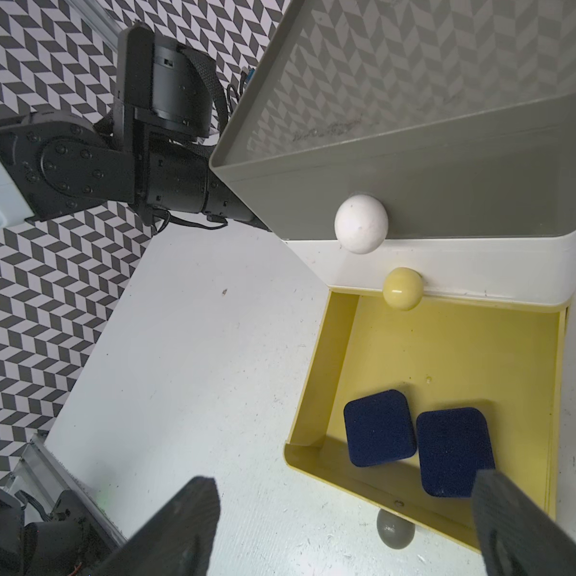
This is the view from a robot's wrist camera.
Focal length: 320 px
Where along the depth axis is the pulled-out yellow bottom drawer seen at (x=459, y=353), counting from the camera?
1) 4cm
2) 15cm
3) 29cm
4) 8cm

3

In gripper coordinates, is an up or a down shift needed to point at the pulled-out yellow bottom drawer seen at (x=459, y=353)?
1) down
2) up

1

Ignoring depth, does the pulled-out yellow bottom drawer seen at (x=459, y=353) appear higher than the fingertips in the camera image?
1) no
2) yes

2

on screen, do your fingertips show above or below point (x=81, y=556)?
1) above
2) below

1

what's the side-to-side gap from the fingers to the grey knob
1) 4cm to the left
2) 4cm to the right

2

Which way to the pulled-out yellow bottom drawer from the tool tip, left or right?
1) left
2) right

2

